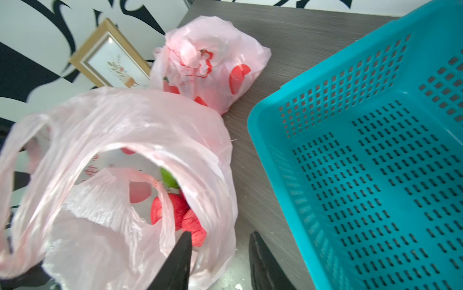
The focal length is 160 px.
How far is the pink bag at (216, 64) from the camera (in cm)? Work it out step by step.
Real span ≈ 18.1 cm
Edge pixels: (165, 45), (255, 79)
Span in the image = √((255 − 165)² + (79 − 45)²) = 96 px
Distance = focal length × real span ÷ span in the image = 160 × 18.1 ÷ 96 = 30.2 cm
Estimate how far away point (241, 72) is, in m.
0.29
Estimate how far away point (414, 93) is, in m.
0.24
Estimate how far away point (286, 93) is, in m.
0.22
